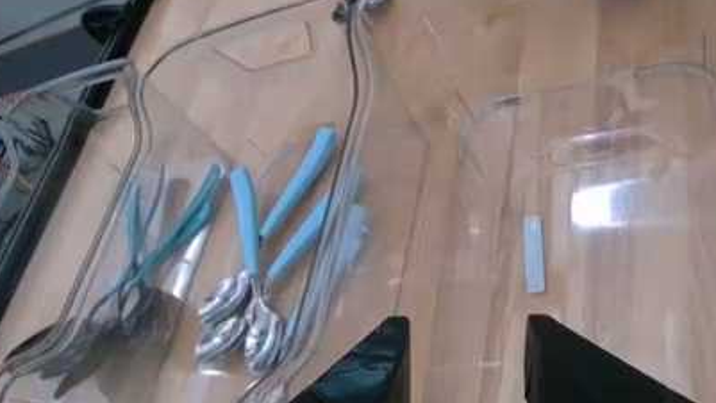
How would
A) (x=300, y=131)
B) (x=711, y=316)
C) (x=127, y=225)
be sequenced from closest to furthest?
(x=711, y=316) → (x=300, y=131) → (x=127, y=225)

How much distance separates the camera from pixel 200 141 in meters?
0.53

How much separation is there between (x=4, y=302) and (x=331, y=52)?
398 millimetres

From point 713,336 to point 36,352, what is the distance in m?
0.46

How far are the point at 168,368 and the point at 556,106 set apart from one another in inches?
12.21

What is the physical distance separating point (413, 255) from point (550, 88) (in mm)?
131

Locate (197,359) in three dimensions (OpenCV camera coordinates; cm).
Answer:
(-10.7, 10.6, 39.0)

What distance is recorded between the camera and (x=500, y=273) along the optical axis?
0.989 feet

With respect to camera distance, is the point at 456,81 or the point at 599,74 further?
the point at 456,81

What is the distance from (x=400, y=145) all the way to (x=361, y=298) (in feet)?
0.36

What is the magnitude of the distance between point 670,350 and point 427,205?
16.1 centimetres

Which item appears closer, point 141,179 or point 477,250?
point 477,250

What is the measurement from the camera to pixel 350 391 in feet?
0.24

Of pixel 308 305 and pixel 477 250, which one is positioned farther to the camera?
pixel 308 305

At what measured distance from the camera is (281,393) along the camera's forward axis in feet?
1.11

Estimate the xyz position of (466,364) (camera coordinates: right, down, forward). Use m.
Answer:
(0.056, 0.083, 0.286)

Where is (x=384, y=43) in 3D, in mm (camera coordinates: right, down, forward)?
(22, -121, 457)

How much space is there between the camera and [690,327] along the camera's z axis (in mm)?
237

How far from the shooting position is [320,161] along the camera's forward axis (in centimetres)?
41.2

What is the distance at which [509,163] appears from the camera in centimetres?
33.5

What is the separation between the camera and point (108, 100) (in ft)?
2.24

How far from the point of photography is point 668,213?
0.27 metres

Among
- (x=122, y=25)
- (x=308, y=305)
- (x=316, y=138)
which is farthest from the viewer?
(x=122, y=25)
